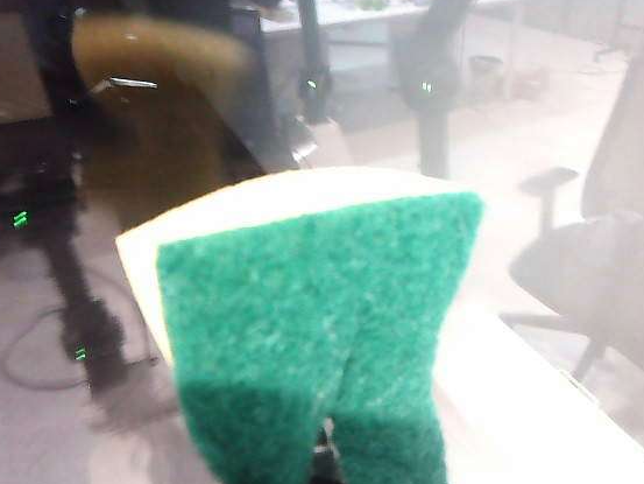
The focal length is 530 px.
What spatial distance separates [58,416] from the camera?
0.854 metres

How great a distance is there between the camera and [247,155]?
131.5cm

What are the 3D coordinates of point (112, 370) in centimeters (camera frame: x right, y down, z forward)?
(-34.7, 21.2, 90.3)

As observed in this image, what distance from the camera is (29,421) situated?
85.2cm

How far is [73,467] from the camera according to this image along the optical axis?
78.0 centimetres

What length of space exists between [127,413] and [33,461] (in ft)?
0.455

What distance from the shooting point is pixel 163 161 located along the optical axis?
1.366 meters

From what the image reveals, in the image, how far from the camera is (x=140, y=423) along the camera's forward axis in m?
0.830

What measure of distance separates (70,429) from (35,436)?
2.03 inches

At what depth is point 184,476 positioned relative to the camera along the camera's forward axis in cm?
75.7

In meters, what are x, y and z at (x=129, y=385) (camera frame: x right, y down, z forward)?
(-0.309, 0.231, 0.875)

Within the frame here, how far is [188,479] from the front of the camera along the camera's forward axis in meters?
0.753

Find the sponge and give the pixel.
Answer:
[318, 348]
